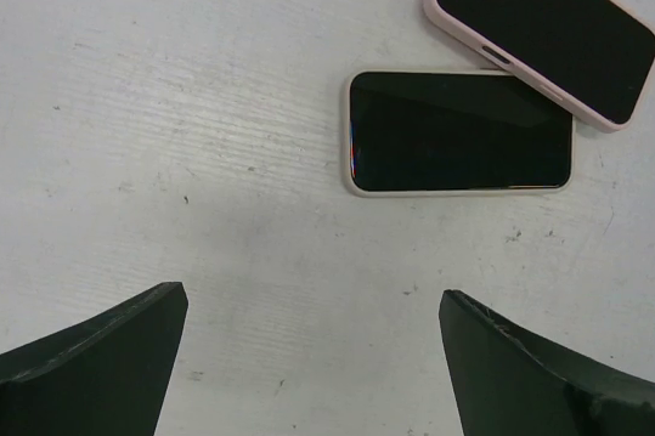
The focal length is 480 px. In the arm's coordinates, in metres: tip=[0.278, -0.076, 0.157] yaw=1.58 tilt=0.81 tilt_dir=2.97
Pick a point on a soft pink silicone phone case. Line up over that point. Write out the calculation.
Soft pink silicone phone case: at (449, 23)
Spot straight below the gripper: (277, 247)
Error right in the picture ≈ 0.097 m
Error up in the picture ≈ 0.130 m
Picture right, in the arm's axes = (cos(yaw), sin(yaw)) = (cos(1.58), sin(1.58)) = (-0.009, 1.000)
Picture up, in the arm's axes = (-sin(yaw), cos(yaw)) = (-1.000, -0.009)
Move = error right × picture right + error up × picture up = 0.097 × (-0.009, 1.000) + 0.130 × (-1.000, -0.009) = (-0.131, 0.096) m
Goal = tip + move = (0.278, -0.076) + (-0.131, 0.096) = (0.147, 0.020) m
Length of the move = √((-0.131)² + 0.096²) = 0.162 m
Already lined up (within 0.02 m)? 0.162 ≥ 0.02, so no
